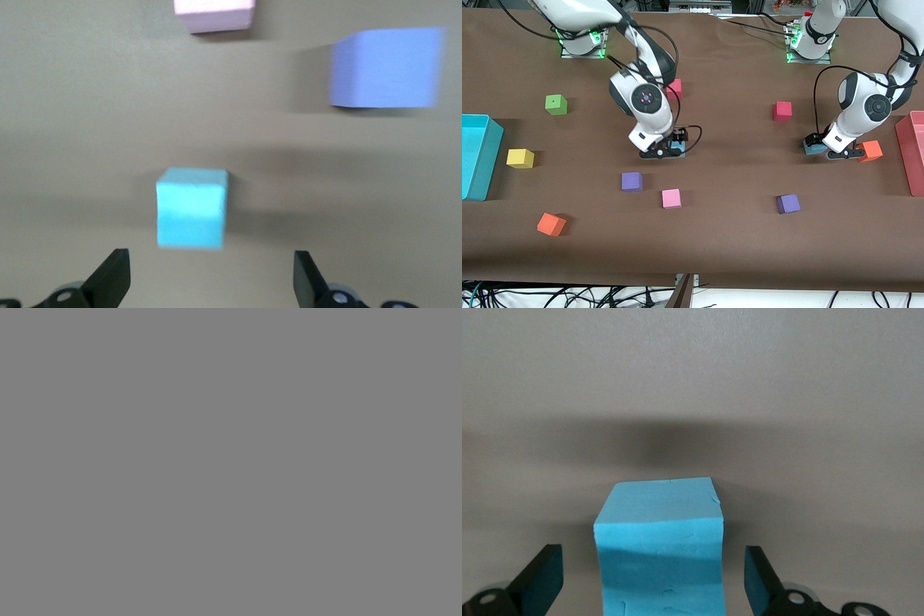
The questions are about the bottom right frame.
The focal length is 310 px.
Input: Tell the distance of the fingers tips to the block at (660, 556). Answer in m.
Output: 0.020 meters
